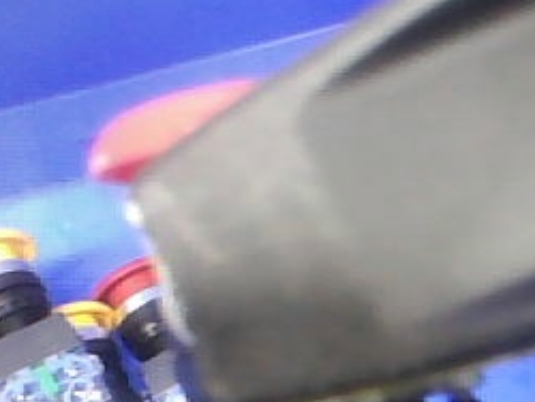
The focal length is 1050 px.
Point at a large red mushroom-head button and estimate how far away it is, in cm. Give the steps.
Pixel: (142, 133)
Edges: (90, 173), (210, 84)
Apparent span = √((210 - 90)² + (173 - 84)²) = 149 px
Physical span ≈ 1.5 cm
Distance = focal length · physical span / apparent span = 1050 · 1.5 / 149 = 10.6 cm
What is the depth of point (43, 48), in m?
0.443
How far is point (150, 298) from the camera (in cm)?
40.0
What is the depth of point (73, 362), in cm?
35.6
